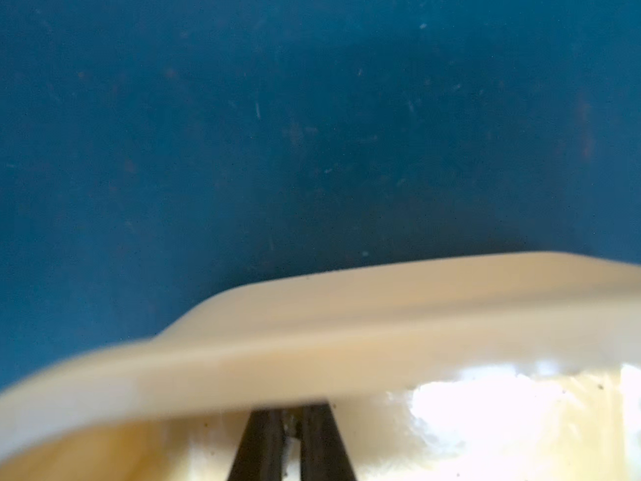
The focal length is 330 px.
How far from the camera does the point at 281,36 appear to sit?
0.267 feet

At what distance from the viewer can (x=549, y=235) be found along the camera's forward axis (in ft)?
0.296

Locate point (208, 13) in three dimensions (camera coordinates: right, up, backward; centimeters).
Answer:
(-2.9, 5.5, -8.0)

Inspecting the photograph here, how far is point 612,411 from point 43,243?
171 mm

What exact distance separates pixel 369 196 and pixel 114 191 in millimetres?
70

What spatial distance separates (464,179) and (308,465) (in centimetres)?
7.3

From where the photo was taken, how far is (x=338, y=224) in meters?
0.089

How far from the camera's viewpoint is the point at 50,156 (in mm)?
86

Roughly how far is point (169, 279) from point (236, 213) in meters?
0.027

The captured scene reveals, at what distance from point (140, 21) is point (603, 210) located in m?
0.127

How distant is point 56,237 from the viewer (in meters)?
0.090

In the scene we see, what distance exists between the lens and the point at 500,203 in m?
0.089

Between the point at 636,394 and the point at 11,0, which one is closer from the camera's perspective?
the point at 11,0

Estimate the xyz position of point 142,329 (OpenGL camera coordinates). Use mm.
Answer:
(-53, -24, -95)

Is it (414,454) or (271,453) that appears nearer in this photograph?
(271,453)

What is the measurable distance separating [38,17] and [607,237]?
15.9cm

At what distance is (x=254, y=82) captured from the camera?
0.273ft

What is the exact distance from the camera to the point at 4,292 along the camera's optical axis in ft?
0.303

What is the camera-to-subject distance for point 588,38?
83 mm

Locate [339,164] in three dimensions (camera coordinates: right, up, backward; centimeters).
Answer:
(0.5, 1.9, -8.7)

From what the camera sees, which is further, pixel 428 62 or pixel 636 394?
pixel 636 394
